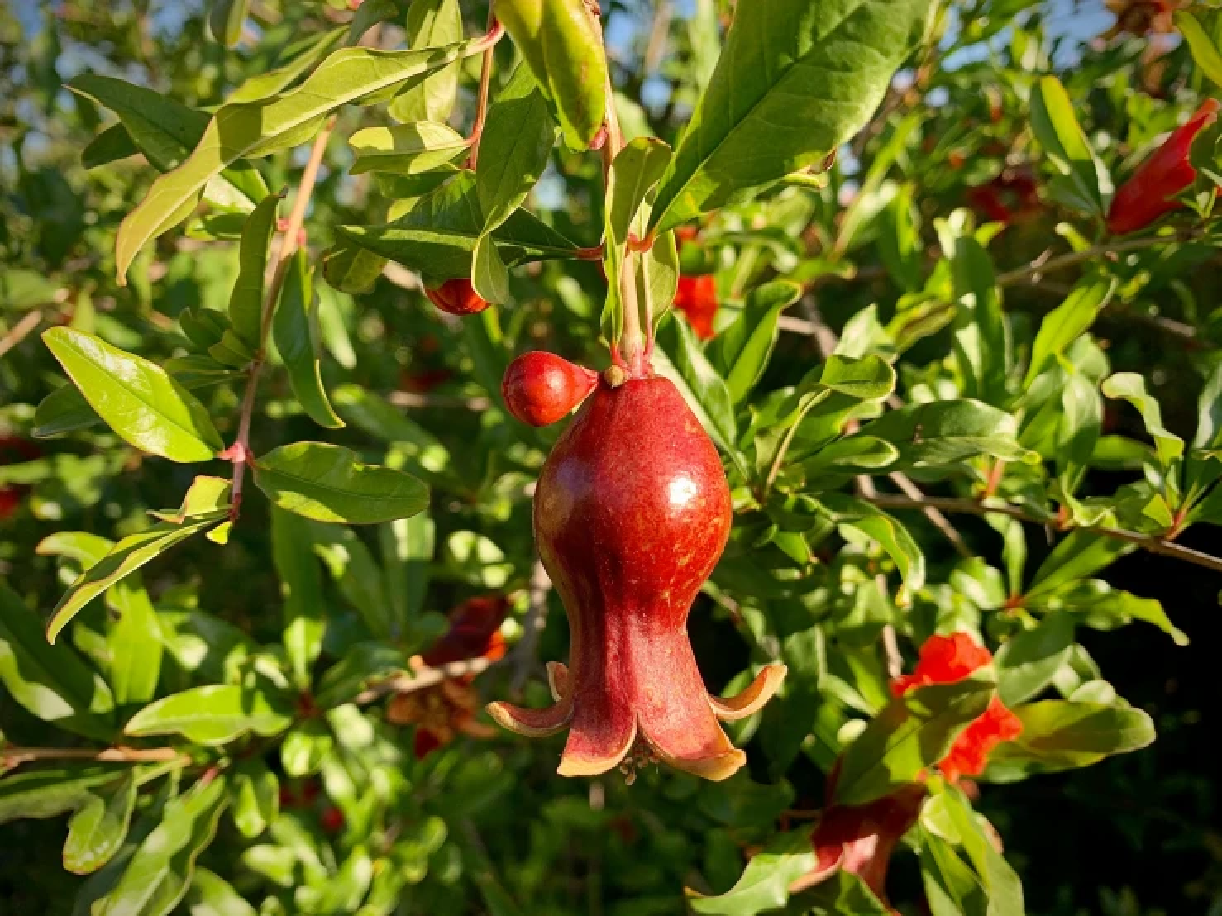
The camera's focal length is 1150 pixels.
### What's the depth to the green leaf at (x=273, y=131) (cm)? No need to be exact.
17 cm

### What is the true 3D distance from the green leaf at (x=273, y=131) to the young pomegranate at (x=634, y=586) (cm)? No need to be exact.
9 cm

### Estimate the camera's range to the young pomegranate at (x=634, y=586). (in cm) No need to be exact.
18 cm

